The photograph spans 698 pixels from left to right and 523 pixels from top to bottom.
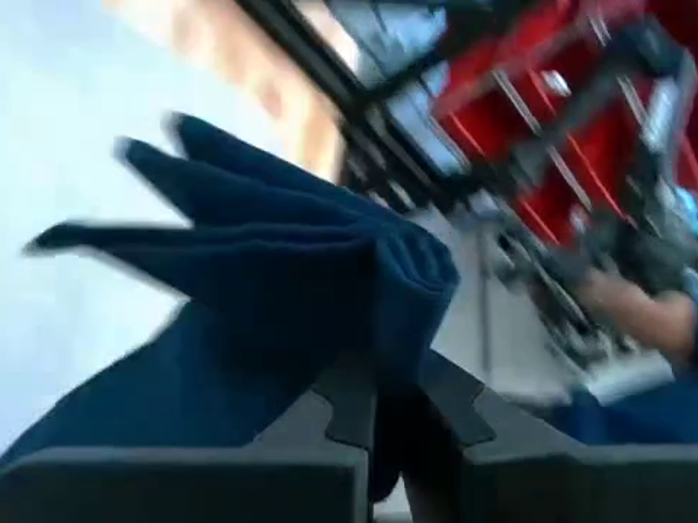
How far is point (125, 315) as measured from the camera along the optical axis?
37.0 centimetres

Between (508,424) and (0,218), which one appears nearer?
(508,424)

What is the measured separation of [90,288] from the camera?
35.5cm

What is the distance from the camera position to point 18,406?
0.295 metres

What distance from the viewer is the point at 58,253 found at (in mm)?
344

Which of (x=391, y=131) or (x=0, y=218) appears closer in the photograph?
(x=0, y=218)

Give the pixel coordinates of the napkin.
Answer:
[262,291]

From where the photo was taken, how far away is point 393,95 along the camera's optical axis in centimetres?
71.0

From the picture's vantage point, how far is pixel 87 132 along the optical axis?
1.294ft

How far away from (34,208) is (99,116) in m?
0.111

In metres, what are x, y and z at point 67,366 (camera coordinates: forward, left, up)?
(0.325, 0.199, -0.074)

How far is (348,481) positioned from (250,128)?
1.860ft

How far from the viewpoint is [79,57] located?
0.411 meters

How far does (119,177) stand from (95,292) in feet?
0.357

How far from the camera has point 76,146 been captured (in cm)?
38.2

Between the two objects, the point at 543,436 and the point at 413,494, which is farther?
the point at 413,494

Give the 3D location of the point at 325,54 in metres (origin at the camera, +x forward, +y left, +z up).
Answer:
(0.669, 0.035, 0.294)

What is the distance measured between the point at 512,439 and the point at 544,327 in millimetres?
3647
